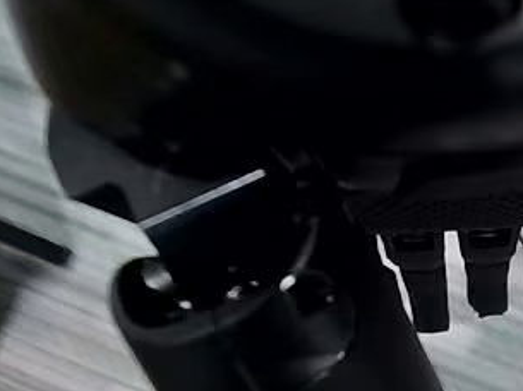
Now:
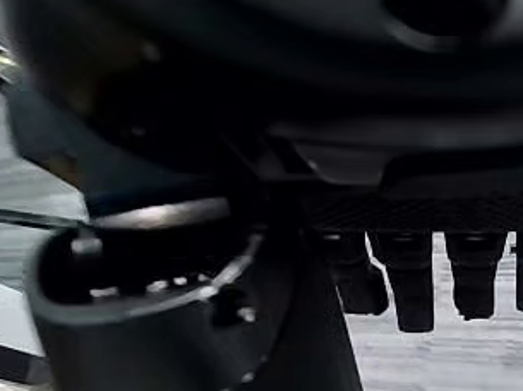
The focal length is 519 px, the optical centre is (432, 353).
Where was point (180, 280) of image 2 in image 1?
on the gripper
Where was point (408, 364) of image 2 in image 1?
hidden
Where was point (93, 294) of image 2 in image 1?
on the gripper
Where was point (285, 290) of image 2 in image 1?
on the gripper
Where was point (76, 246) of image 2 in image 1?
on the gripper
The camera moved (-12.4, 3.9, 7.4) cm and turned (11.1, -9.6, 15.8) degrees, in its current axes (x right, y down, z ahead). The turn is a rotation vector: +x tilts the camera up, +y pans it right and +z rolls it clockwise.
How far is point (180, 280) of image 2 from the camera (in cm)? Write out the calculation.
Same point in image 1: it moves with the camera, so can't triangulate
Depth ≈ 5.8 cm
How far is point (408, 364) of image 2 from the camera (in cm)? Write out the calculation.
Same point in image 1: hidden, so can't triangulate
Depth ≈ 64.1 cm
